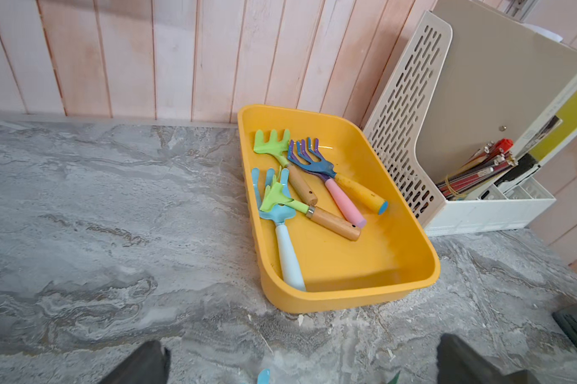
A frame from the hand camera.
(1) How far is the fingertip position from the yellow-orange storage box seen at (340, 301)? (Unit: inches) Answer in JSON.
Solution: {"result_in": 9.1}
